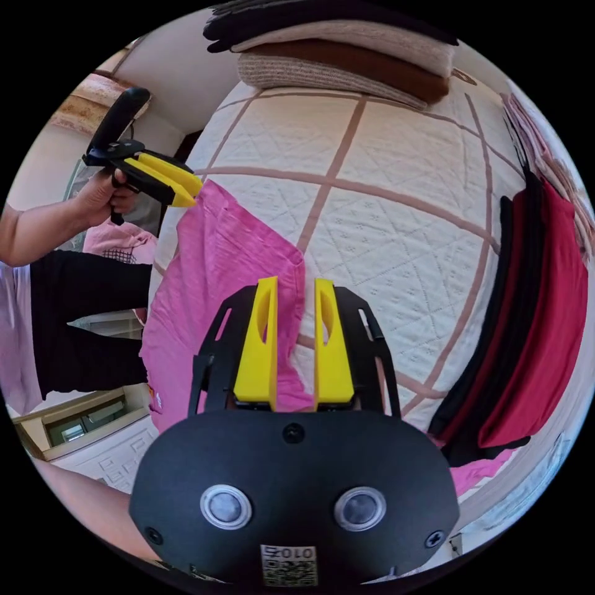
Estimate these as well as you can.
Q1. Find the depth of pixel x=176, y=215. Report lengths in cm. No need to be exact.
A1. 24 centimeters.

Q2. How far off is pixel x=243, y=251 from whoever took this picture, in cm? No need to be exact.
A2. 20 centimeters.

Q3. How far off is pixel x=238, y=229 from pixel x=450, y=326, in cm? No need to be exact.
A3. 27 centimeters.

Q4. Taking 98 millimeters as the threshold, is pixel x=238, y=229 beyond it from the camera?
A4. Yes.

